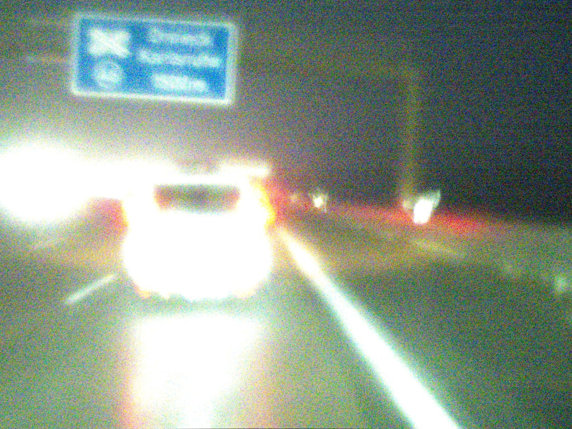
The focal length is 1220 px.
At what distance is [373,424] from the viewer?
8.29 metres

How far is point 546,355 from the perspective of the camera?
12183 millimetres

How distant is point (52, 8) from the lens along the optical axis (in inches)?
1781

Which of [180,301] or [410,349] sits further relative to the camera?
[180,301]

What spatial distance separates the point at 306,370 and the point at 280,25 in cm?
3600

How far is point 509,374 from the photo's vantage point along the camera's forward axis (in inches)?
420

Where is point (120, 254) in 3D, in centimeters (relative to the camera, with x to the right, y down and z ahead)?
(-198, 47, 1462)

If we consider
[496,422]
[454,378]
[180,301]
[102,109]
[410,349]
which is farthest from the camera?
[102,109]

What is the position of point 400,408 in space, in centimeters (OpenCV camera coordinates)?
(83, 140, 892)

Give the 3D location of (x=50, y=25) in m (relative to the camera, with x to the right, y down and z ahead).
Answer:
(-8.78, -7.01, 45.47)

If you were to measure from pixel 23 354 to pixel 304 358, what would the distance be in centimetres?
264

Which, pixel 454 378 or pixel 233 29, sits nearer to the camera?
pixel 454 378

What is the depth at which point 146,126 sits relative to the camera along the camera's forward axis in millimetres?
45956

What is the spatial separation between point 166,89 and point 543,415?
38242 mm

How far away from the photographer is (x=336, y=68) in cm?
4604

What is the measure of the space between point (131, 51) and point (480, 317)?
3226cm

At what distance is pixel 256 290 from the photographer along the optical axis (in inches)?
574

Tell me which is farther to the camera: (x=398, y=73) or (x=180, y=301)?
(x=398, y=73)

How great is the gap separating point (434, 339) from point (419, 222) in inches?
808

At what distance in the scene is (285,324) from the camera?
1449cm

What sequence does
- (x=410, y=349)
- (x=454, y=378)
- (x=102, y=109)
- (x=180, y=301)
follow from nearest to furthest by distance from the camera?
(x=454, y=378) → (x=410, y=349) → (x=180, y=301) → (x=102, y=109)

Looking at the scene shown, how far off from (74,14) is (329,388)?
124 feet

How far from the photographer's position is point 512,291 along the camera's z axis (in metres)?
20.3
